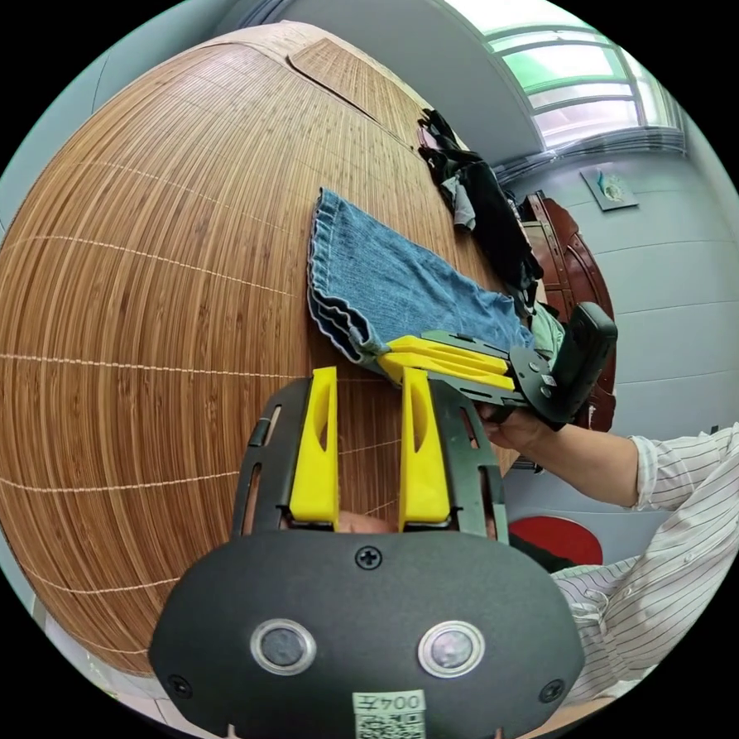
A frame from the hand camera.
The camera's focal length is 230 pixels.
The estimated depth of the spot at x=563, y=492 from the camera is 198 cm.
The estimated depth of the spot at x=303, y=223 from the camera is 24 cm.
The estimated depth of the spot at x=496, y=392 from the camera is 17 cm.
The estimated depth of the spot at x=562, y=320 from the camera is 176 cm.
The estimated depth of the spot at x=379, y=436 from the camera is 29 cm.
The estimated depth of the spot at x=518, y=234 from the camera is 61 cm.
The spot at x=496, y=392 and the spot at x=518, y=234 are 75 cm apart.
